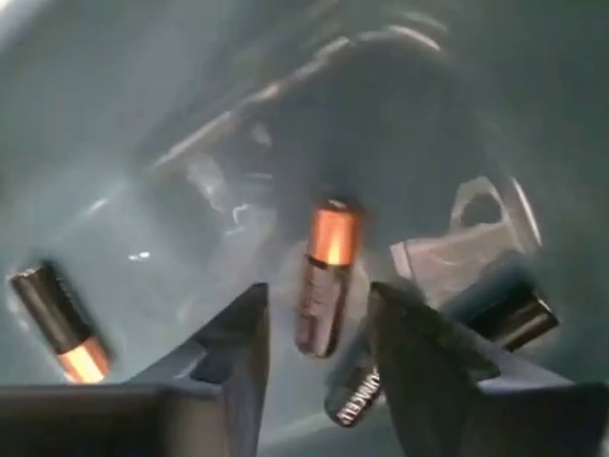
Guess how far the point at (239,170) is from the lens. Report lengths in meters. about 0.125 m
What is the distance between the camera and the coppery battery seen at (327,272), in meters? about 0.123 m
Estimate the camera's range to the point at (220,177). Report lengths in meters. about 0.126 m
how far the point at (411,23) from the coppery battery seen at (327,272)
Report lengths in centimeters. about 7.0 cm
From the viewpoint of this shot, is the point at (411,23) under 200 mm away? yes
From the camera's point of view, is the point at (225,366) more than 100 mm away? no
